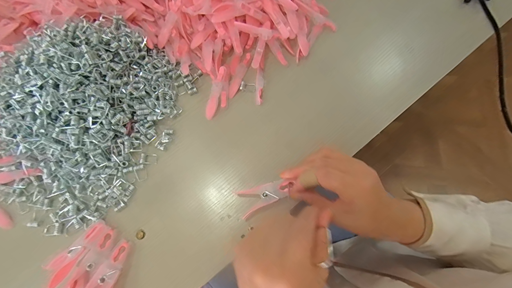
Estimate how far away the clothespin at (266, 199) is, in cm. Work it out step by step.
Endpoints: (236, 194), (284, 180)
Actual size ≈ 5.9 cm
Size in pixels = √((284 - 236)² + (194 - 180)²) = 50 px
Focal length ≈ 230 px
Depth = focal length · actual size / size in pixels = 230 · 5.9 / 50 = 27.1 cm
